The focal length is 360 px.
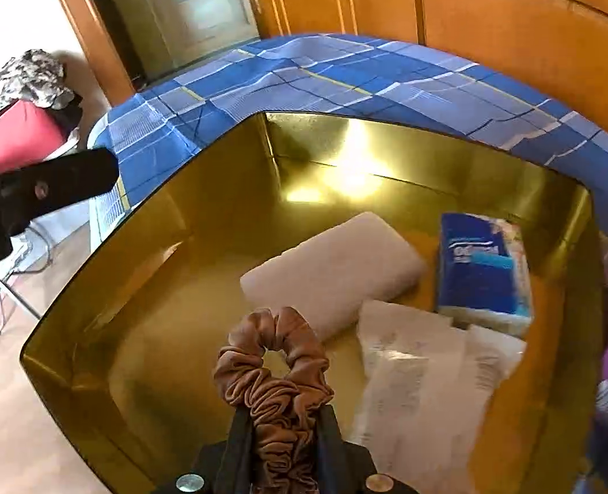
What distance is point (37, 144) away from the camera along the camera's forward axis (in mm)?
989

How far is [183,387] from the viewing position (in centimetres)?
18.9

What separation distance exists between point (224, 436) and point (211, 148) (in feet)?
0.698

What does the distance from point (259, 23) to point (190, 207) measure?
190.1cm

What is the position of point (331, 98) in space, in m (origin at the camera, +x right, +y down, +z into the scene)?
(0.035, -0.187, 0.416)

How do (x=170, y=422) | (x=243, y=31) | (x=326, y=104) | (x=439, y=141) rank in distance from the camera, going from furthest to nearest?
(x=243, y=31) → (x=326, y=104) → (x=439, y=141) → (x=170, y=422)

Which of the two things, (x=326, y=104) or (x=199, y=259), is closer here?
(x=199, y=259)

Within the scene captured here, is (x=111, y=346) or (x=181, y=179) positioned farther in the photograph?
(x=181, y=179)

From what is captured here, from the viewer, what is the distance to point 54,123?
39.63 inches

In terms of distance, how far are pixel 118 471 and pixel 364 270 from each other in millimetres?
168

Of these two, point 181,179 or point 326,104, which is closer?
point 181,179

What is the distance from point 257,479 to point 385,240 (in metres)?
0.154

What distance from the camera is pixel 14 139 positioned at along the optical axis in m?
0.906

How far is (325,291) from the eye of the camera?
0.630ft

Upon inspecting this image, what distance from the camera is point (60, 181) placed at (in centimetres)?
9.4

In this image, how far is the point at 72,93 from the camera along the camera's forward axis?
1.020m

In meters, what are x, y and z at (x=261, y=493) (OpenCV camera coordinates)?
(-0.013, 0.075, 0.088)

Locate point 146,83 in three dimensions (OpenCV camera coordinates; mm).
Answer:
(-1428, -1628, 2887)

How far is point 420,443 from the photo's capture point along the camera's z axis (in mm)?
111

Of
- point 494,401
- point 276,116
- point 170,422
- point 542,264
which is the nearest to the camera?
point 494,401

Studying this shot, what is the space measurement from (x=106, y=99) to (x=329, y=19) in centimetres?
104.5

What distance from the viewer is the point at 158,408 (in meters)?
0.181

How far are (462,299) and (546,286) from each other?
0.270 feet
